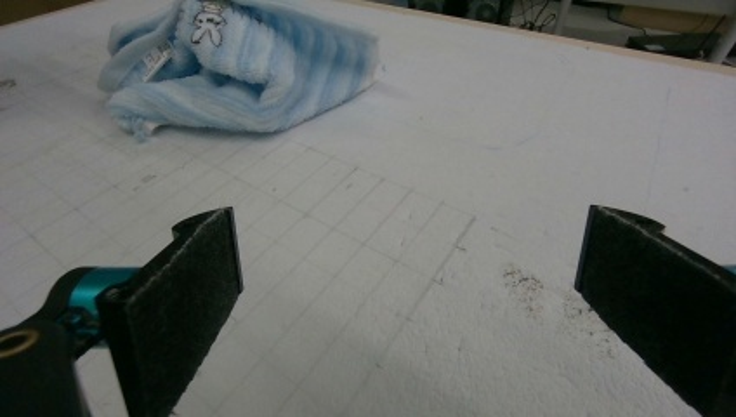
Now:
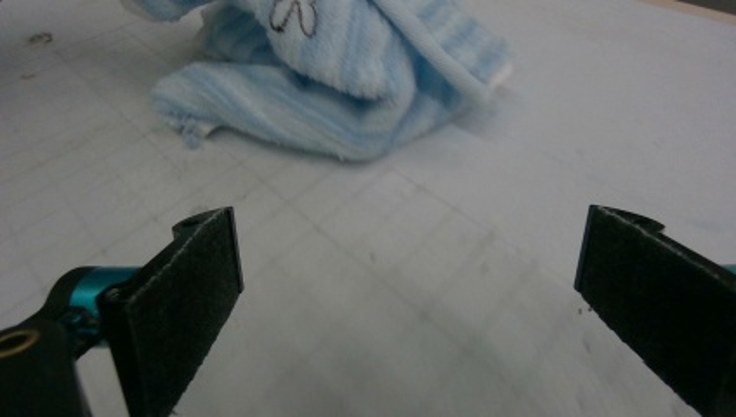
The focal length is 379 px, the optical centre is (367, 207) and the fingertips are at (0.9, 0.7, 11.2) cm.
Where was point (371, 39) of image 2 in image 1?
[261, 44]
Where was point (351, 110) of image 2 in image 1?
[254, 96]
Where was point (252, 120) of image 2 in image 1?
[183, 111]
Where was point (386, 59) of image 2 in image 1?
[271, 56]
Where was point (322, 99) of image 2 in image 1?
[232, 90]
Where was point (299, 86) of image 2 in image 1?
[216, 84]
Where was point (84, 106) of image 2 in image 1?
[50, 125]
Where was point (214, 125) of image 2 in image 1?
[157, 124]
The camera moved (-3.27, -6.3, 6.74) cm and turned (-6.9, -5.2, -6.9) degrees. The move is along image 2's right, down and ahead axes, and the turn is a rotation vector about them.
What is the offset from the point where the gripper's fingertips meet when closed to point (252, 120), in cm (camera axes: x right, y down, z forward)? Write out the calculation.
Match in image 1: (183, 111)
Lens distortion: small
Without the rotation = (183, 111) rotated by (6.9, 5.2, 6.9) degrees = (233, 46)
Parallax in y = 46 - 120 = -74 px
Pixels from centre = 46 - 207 = -161 px
Depth = (focal length * move down - pixels from centre * move ahead) / parallax = (379 * (-6.3) - (-161) * 6.74) / (-74) = (-2387.7 - (-1085.14)) / (-74) = -1302.56 / (-74) = 17.6 cm
Right of the camera = (x - centre x) * depth / focal length = (252 - 367) * 17.6 / 379 = -5.3 cm
Down from the camera = (y - centre y) * depth / focal length = (120 - 207) * 17.6 / 379 = -4.0 cm
Offset = (right, down, depth) - fingertips = (-5.3, -4.0, 17.6) - (0.9, 0.7, 11.2) = (-6.2, -4.7, 6.4) cm
Between the fingers? no
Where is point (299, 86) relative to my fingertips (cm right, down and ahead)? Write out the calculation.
Match in image 1: (216, 84)
Lens distortion: small
Without the rotation = (216, 84) rotated by (6.9, 5.2, 6.9) degrees = (267, 20)
Parallax in y = 20 - 86 = -66 px
Pixels from centre = 20 - 207 = -187 px
Depth = (focal length * move down - pixels from centre * move ahead) / parallax = (379 * (-6.3) - (-187) * 6.74) / (-66) = (-2387.7 - (-1260.38)) / (-66) = -1127.32 / (-66) = 17.1 cm
Right of the camera = (x - centre x) * depth / focal length = (299 - 367) * 17.1 / 379 = -3.1 cm
Down from the camera = (y - centre y) * depth / focal length = (86 - 207) * 17.1 / 379 = -5.5 cm
Offset = (right, down, depth) - fingertips = (-3.1, -5.5, 17.1) - (0.9, 0.7, 11.2) = (-4.0, -6.2, 5.9) cm
Between the fingers? no
